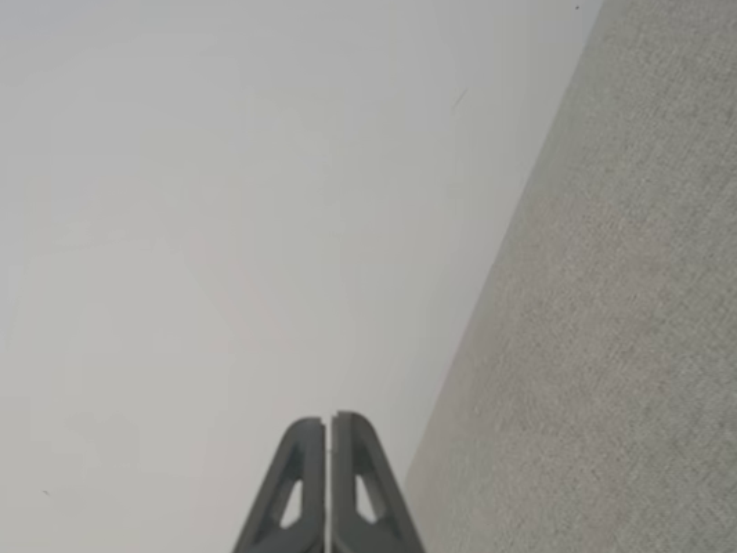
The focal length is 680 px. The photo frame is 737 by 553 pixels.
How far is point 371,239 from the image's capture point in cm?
64.0

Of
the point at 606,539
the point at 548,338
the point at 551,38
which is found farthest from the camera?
the point at 551,38

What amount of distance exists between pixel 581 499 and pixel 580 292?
9.2 cm

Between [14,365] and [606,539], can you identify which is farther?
[14,365]

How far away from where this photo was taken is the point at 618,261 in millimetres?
279

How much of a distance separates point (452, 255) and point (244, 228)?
195 mm

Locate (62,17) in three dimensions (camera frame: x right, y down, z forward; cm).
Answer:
(-24.0, -20.3, 54.9)

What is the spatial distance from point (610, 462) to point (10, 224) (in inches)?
21.25

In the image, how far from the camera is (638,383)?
244mm

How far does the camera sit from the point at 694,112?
26.0 cm

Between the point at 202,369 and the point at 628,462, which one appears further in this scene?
the point at 202,369

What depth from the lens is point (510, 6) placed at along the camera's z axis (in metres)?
0.589

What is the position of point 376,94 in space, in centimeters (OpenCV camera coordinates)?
(0.6, -15.0, 59.9)

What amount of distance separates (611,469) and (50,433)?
0.590 meters

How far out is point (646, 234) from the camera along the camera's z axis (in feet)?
0.878

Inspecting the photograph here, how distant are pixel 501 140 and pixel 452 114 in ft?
0.161

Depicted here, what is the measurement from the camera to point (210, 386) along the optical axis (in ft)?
2.194

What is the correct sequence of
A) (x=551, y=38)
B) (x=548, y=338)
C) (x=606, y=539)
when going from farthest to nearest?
(x=551, y=38) → (x=548, y=338) → (x=606, y=539)

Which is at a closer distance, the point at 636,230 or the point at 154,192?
the point at 636,230

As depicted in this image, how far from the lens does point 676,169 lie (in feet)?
0.855

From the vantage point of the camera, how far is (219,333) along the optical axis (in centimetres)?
65.2

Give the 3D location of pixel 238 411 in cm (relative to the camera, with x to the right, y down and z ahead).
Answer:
(-13.2, 13.7, 68.1)

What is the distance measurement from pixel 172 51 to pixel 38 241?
202 mm
